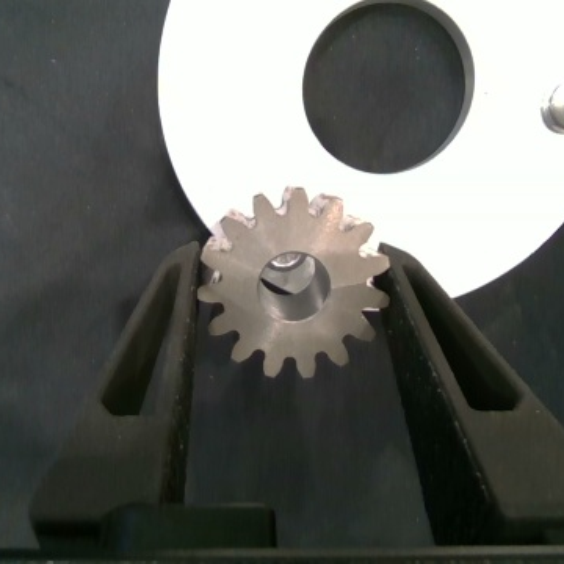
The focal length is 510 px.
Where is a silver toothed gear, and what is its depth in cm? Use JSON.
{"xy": [307, 249], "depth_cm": 10.6}
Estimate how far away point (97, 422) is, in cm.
7.4
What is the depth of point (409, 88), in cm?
15.5
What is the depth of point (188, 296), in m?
0.099
